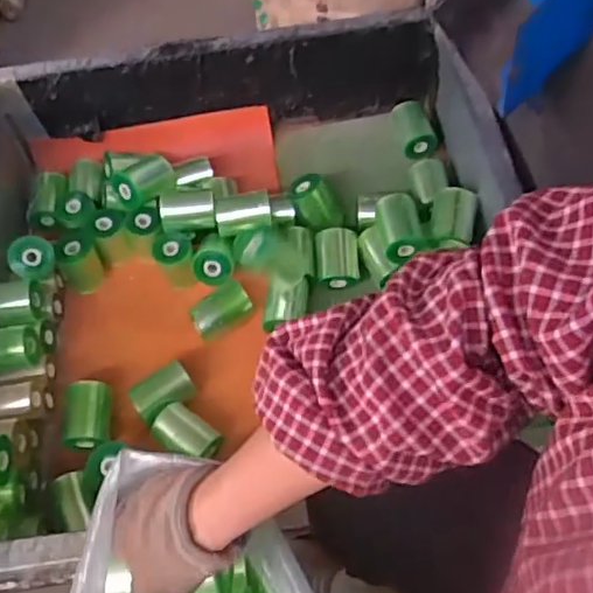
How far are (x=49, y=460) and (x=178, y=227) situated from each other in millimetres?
391

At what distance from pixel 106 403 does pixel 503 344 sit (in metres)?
0.729

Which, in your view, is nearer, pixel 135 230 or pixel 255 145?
pixel 135 230

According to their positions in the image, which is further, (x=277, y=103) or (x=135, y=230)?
(x=277, y=103)

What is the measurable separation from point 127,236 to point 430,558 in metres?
0.666

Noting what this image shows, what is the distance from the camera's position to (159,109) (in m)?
1.175

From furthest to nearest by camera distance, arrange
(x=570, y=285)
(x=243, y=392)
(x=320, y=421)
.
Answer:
1. (x=243, y=392)
2. (x=320, y=421)
3. (x=570, y=285)

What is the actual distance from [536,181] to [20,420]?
28.66 inches

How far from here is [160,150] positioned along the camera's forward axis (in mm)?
1222

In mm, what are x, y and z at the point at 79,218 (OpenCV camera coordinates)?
(-352, -126, 1096)

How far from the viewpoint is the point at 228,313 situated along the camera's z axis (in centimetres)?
101.4

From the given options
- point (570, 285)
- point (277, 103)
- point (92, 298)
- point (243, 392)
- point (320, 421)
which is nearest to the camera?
point (570, 285)

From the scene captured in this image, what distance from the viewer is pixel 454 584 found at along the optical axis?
707mm

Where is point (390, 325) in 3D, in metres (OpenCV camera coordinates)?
(0.049, 0.015, 0.354)

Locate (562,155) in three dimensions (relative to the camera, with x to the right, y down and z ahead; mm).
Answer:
(315, -167, 798)

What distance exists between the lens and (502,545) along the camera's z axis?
0.708 metres

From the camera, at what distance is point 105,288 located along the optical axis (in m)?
1.091

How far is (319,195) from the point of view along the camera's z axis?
41.13 inches

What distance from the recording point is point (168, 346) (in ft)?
3.470

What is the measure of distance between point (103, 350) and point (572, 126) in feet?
2.387

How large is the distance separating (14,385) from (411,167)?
0.703 metres

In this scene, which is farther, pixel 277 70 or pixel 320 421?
pixel 277 70

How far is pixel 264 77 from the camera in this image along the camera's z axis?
1.133 metres
